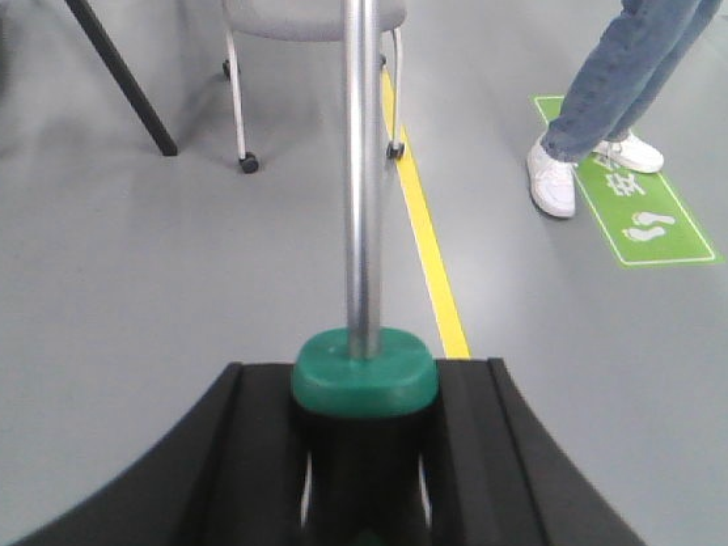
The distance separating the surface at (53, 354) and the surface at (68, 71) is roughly 1.08 meters.
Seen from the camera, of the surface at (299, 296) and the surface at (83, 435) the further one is the surface at (299, 296).
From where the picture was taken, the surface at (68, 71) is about 2.02 meters away.
